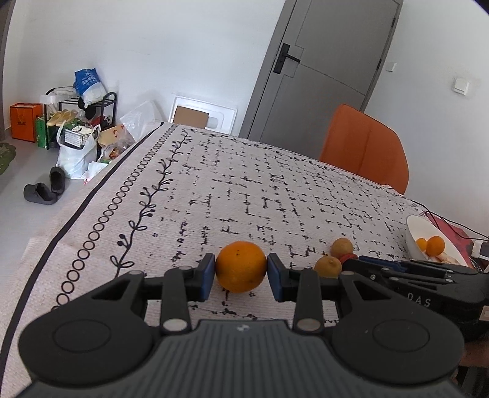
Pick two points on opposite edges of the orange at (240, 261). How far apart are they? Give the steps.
Actual span: about 3.5 cm
Endpoints: (240, 241), (240, 292)
Span in pixels = 292 - 241 = 51 px
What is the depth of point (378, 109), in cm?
138.4
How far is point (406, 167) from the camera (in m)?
0.77
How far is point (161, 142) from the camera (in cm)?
34.4
